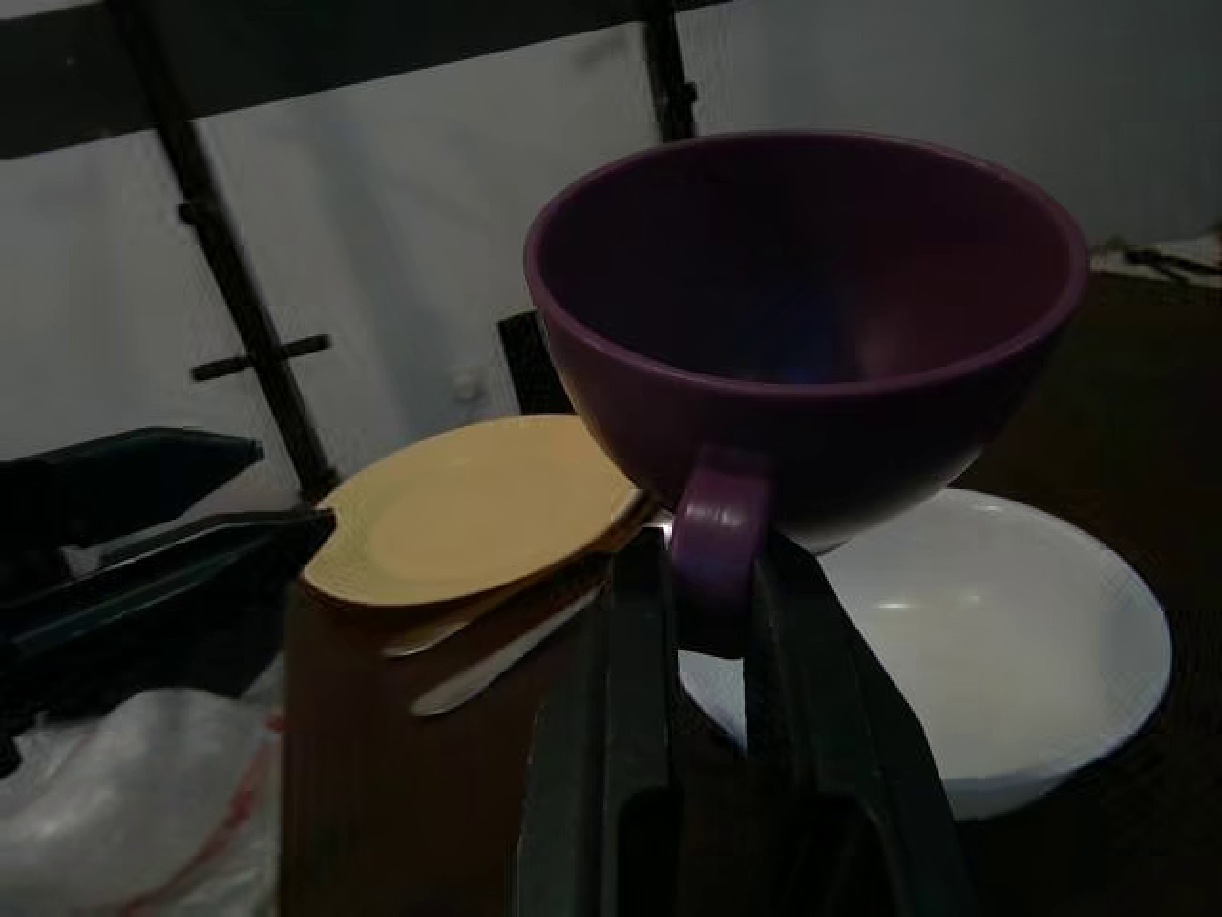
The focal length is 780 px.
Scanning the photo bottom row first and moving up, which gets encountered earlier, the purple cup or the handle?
The handle.

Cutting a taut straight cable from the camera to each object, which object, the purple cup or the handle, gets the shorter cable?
The handle.

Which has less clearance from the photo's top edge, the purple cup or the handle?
The purple cup.

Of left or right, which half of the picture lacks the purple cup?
Left.

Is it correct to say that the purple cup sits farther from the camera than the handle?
Yes.

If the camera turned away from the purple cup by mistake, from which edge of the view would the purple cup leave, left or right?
Right.

